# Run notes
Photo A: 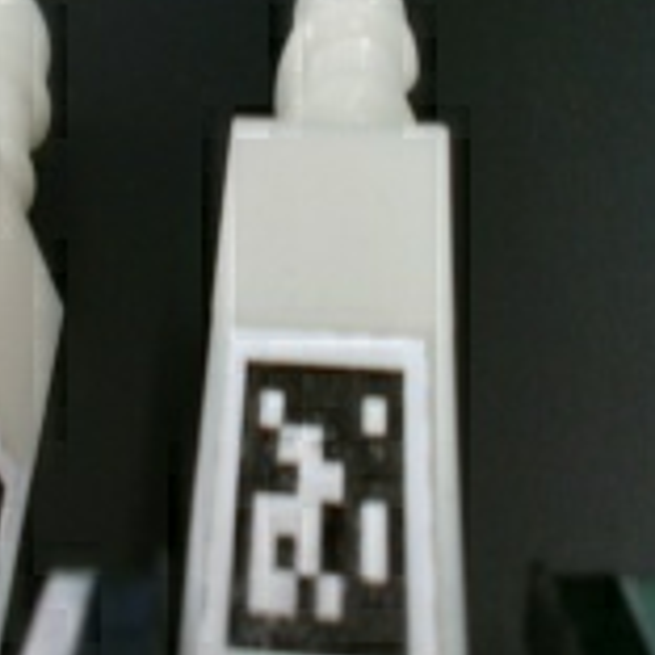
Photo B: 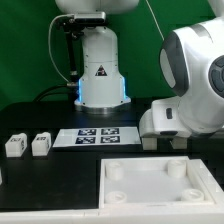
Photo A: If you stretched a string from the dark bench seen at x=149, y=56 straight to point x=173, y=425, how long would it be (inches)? 2.0 inches
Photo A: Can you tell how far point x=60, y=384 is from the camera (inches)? 4.6 inches
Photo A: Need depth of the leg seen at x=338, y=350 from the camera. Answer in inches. 3.1 inches
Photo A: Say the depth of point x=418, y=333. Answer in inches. 3.2 inches
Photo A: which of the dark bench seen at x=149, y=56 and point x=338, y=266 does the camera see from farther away The dark bench seen at x=149, y=56
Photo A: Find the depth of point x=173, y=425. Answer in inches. 4.5 inches
